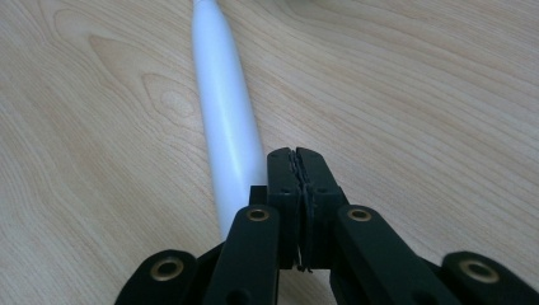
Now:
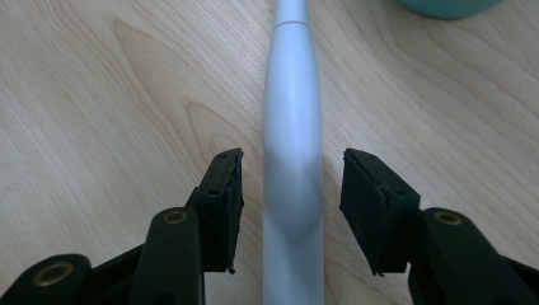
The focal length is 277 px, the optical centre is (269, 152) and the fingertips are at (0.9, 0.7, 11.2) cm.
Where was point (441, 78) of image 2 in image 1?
[332, 25]
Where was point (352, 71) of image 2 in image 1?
[266, 33]
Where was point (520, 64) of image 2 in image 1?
[386, 9]
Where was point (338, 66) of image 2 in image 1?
[255, 33]
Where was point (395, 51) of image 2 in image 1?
[296, 17]
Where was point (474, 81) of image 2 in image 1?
[357, 24]
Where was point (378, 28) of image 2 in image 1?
[280, 8]
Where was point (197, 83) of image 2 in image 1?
[150, 60]
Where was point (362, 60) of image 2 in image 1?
[272, 26]
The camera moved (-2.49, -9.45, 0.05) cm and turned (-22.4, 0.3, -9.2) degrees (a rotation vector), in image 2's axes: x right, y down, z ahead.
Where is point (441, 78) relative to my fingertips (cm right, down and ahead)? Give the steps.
Same point in image 1: (332, 25)
Lens distortion: small
Without the rotation = (332, 25) rotated by (22.4, -0.3, 9.2) degrees = (387, -126)
Disparity in y = -126 - 78 = -204 px
Pixels from centre = -126 - 152 = -278 px
Depth = (focal length · move down - pixels from centre · move ahead) / disparity = (277 · (-9.45) - (-278) · 0.05) / (-204) = (-2617.65 - (-13.9)) / (-204) = -2603.75 / (-204) = 12.8 cm
Right of the camera ≈ 8.1 cm
Down from the camera ≈ -3.5 cm
From the fingertips = (right, down, depth) - fingertips = (8.1, -3.5, 12.8) - (0.9, 0.7, 11.2) = (7.2, -4.2, 1.6) cm
Between the fingers? no
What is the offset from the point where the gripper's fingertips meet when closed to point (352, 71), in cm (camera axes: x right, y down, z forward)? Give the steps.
Same point in image 1: (266, 33)
Lens distortion: small
Without the rotation = (266, 33) rotated by (22.4, -0.3, 9.2) degrees = (299, -129)
Disparity in y = -129 - 71 = -200 px
Pixels from centre = -129 - 152 = -281 px
Depth = (focal length · move down - pixels from centre · move ahead) / disparity = (277 · (-9.45) - (-281) · 0.05) / (-200) = (-2617.65 - (-14.05)) / (-200) = -2603.6 / (-200) = 13.0 cm
Right of the camera = (x - centre x) · depth / focal length = (352 - 269) · 13.0 / 277 = 3.9 cm
Down from the camera = (y - centre y) · depth / focal length = (71 - 152) · 13.0 / 277 = -3.8 cm
From the fingertips = (right, down, depth) - fingertips = (3.9, -3.8, 13.0) - (0.9, 0.7, 11.2) = (3.0, -4.5, 1.8) cm
Between the fingers? no
